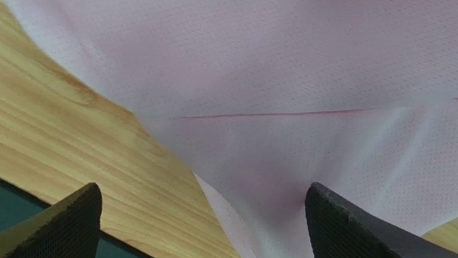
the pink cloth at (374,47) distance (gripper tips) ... 75 millimetres
